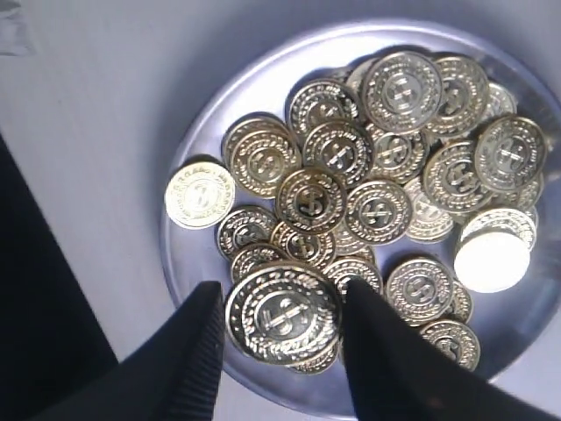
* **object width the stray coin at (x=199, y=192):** 3.2cm
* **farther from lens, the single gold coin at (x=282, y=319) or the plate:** The plate
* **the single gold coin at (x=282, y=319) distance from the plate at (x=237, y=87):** 10.8cm
